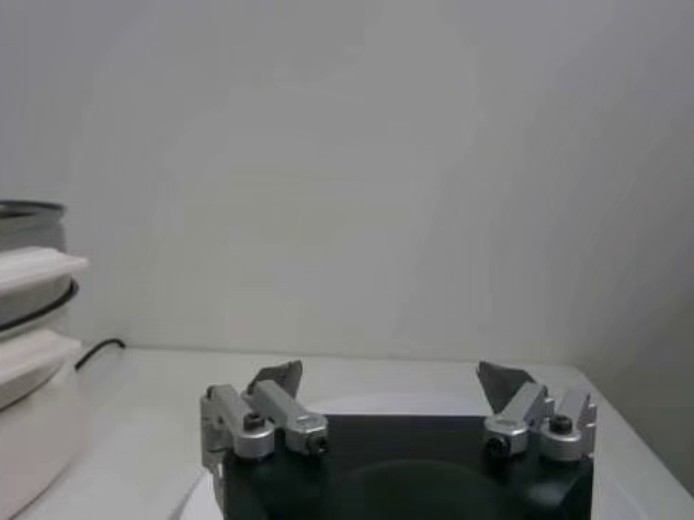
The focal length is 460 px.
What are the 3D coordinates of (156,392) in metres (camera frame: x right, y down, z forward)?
(-0.222, 0.154, 0.550)

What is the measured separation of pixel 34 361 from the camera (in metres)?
0.320

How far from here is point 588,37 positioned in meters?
0.519

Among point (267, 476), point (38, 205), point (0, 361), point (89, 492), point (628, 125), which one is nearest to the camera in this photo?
point (267, 476)

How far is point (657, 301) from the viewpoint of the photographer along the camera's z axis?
577 mm

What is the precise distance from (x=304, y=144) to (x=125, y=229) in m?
0.276

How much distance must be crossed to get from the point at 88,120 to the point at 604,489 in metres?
0.711

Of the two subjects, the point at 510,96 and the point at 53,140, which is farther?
the point at 53,140

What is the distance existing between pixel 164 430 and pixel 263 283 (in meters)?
0.227

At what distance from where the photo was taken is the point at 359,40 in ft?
1.815

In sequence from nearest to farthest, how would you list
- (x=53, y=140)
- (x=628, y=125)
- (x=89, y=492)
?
1. (x=89, y=492)
2. (x=628, y=125)
3. (x=53, y=140)

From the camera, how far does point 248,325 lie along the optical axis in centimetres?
65.1

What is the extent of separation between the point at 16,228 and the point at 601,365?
658 mm

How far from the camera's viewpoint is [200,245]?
2.082 ft

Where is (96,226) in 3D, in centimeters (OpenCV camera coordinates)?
(-34.3, -4.6, 65.0)

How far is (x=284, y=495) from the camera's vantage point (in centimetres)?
12.4

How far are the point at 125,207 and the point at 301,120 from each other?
270mm

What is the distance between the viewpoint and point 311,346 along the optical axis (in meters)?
0.647

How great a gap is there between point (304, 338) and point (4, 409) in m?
0.360

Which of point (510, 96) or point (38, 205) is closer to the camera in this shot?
point (38, 205)

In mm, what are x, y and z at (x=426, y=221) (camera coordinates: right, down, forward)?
(102, -50, 588)

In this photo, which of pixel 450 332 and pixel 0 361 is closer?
pixel 0 361

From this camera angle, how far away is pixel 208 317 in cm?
65.6
